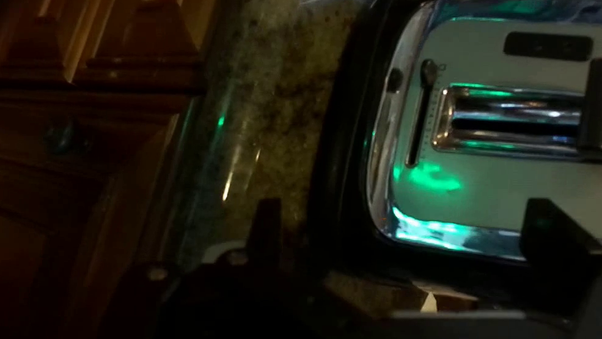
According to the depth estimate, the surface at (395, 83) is 22.8 cm from the camera.
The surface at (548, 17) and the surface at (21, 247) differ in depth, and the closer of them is the surface at (548, 17).
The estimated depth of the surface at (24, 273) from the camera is 30.8 cm.
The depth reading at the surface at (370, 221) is 21.8 cm.
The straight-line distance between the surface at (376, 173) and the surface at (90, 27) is 26.2 cm.
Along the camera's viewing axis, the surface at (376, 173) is 22.1 cm out.
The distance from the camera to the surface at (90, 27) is 35.0 cm.
